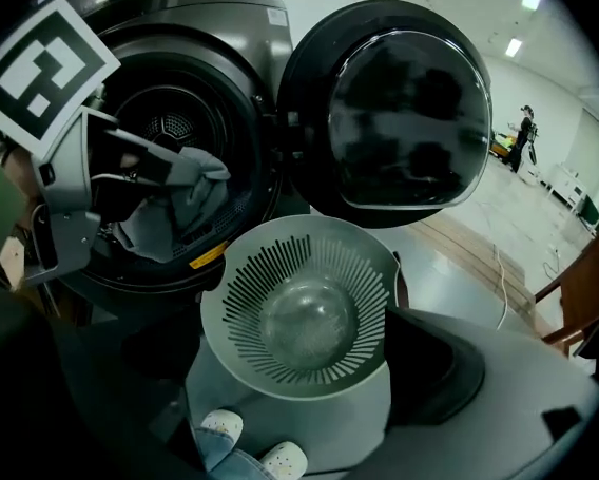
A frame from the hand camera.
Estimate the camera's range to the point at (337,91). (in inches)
6.3 in

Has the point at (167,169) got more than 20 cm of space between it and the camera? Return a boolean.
false

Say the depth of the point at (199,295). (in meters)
0.251 m

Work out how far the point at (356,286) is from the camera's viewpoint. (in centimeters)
40.7 cm

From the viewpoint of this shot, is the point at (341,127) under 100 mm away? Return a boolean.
false

